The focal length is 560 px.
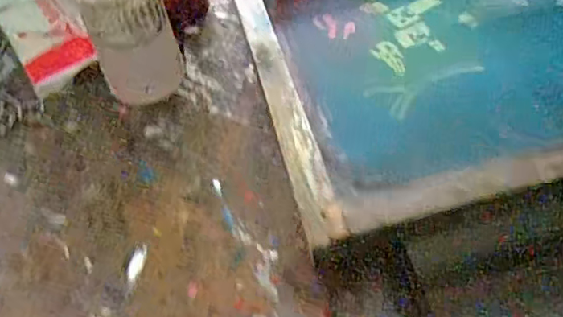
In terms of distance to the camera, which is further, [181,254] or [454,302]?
[181,254]

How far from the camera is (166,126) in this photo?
577 mm

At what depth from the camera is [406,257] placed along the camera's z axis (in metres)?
0.431

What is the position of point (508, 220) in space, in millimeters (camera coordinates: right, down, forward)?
(176, 48, 430)

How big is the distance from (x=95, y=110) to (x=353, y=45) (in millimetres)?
288

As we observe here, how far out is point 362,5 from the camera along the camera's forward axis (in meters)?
0.671

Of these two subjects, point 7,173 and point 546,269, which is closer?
point 546,269

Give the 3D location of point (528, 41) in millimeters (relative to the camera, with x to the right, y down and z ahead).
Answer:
(276, -130, 604)

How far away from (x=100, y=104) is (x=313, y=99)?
0.754ft

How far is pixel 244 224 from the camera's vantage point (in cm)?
49.2

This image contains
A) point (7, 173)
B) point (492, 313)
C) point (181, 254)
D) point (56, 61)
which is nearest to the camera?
point (492, 313)

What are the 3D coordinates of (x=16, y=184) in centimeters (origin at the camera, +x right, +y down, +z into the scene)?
(-24.6, 2.3, 54.6)

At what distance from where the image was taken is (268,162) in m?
0.539

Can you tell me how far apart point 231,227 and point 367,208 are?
12.3 cm

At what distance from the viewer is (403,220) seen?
0.431m

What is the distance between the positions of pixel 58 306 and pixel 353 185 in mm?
256

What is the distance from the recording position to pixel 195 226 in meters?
0.497

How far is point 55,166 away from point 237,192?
0.184m

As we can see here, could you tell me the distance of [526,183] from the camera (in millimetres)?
432

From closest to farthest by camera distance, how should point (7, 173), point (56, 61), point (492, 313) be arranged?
1. point (492, 313)
2. point (7, 173)
3. point (56, 61)

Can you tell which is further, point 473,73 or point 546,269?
point 473,73

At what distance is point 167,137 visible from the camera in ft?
1.865

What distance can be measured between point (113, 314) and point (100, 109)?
24.1 centimetres
